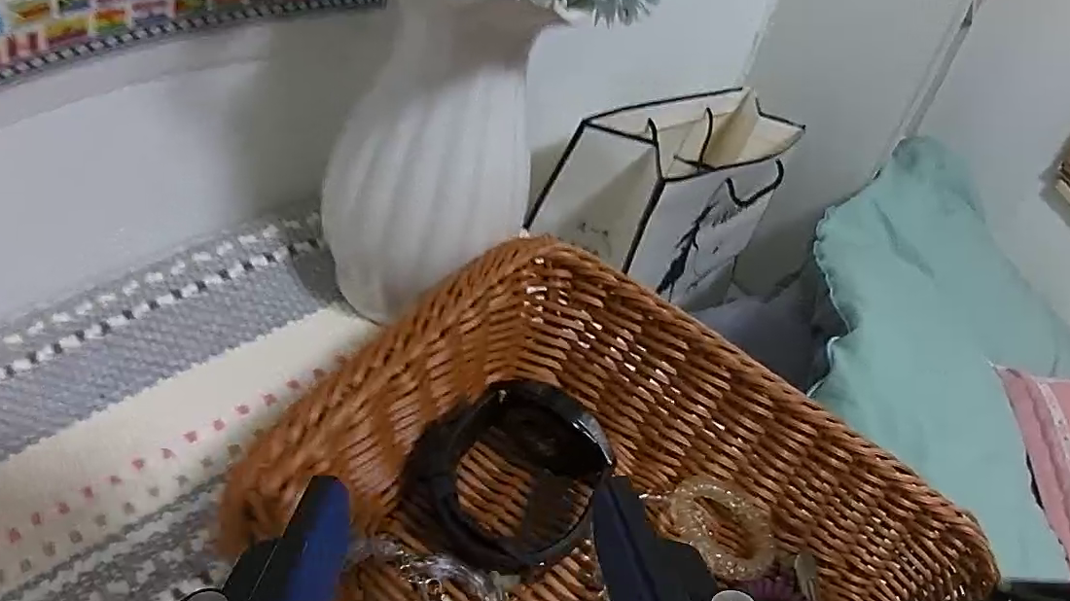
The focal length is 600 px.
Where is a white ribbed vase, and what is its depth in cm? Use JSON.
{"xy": [432, 173], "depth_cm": 22.2}
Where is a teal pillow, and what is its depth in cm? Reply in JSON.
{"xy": [947, 329], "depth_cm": 47.8}
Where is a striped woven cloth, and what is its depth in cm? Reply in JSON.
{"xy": [4, 445], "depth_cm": 19.0}
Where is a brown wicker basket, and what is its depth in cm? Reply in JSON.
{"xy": [685, 348], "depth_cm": 24.4}
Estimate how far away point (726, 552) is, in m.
0.211
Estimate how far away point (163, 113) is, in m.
0.226
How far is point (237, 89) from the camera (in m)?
0.247
